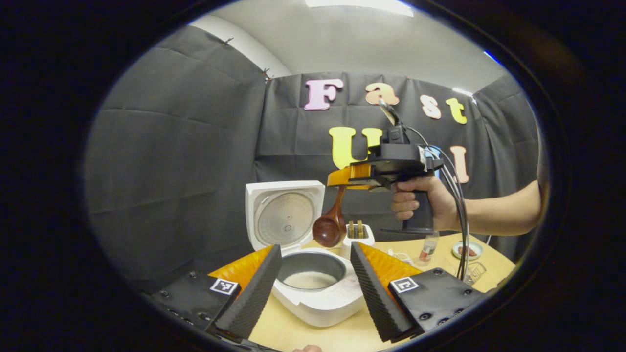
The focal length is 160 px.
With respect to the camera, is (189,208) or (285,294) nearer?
(285,294)

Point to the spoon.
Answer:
(330, 226)

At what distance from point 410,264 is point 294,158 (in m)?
0.997

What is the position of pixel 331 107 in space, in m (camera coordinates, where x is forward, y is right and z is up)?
(1.016, 0.131, 0.585)

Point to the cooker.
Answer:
[313,288]

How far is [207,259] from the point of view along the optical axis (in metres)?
0.614

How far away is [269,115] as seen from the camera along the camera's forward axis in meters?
1.081

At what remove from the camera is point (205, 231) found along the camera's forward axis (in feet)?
2.138

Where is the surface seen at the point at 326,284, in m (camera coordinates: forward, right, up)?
(0.439, 0.048, -0.435)

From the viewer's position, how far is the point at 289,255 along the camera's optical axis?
48.5cm

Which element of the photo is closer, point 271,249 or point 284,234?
point 271,249

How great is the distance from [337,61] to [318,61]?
0.316m

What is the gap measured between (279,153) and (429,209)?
1002 mm

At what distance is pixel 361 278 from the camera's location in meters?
0.095

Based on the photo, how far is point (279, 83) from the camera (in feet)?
3.553

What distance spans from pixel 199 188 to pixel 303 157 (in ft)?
2.245

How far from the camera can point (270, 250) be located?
0.131 m

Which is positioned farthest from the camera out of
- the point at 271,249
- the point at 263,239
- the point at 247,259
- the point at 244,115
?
the point at 244,115

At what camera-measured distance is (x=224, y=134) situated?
0.782 metres
